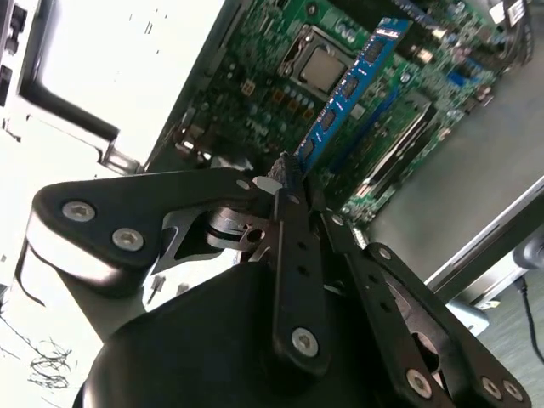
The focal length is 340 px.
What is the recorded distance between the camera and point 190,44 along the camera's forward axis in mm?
190

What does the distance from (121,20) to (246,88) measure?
0.159 m

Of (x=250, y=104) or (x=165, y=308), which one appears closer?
(x=165, y=308)

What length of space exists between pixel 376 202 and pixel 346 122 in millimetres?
109

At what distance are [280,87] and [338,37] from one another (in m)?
0.072

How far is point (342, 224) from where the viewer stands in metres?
0.129

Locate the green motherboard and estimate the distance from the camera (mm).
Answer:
(256,76), 334 mm

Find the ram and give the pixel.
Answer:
[353,81]

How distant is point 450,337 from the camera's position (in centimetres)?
9.3

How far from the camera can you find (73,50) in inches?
7.46

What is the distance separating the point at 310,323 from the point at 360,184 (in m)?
0.261

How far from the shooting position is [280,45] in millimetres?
320

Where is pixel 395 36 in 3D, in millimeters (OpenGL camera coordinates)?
(52, 69, -141)

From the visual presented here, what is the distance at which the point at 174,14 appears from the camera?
0.596ft

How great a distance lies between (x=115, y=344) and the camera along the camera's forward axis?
0.189 feet

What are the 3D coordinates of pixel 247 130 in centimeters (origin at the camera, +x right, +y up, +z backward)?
(-2.5, 7.6, -36.1)

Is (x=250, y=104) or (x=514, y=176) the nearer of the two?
(x=514, y=176)

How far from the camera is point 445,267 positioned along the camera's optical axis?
26.4cm

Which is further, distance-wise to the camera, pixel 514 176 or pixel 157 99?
pixel 514 176
